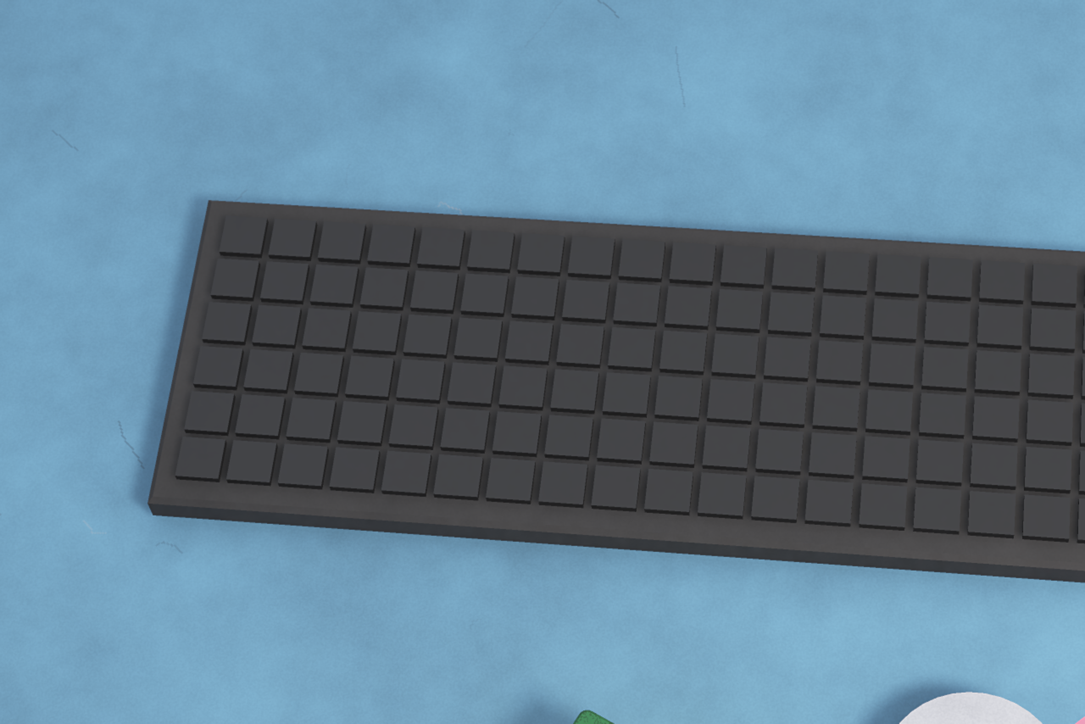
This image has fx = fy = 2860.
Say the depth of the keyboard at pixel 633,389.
~40.9 inches
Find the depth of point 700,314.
~41.4 inches
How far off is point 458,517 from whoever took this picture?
~40.2 inches
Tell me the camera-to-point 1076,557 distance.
~39.2 inches
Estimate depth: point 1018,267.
~41.4 inches
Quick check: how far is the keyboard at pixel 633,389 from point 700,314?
~1.5 inches
